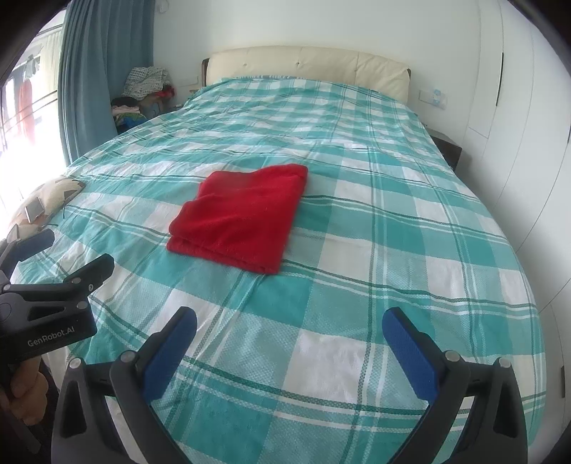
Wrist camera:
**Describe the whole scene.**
A bedroom with a large bed covered by a teal and white checked sheet, with a folded red cloth lying on it. A blue-grey curtain hangs by a bright window on the left, and white cupboards line the right. Black gripper parts show at the bottom and left edges.

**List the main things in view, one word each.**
Bed, sheet, cloth, headboard, curtain, window, cupboards, gripper

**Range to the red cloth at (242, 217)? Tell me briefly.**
Somewhere near 32.7 cm.

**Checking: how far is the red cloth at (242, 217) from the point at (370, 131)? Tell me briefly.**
approx 86.0 cm

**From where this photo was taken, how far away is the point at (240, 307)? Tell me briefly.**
25.1 cm or so.

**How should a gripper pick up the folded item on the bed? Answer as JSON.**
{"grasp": "pinch a folded edge", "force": "gentle", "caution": "avoid catching the bedsheet"}

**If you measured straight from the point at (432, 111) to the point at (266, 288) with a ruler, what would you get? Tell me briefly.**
Looks like 198.1 cm.

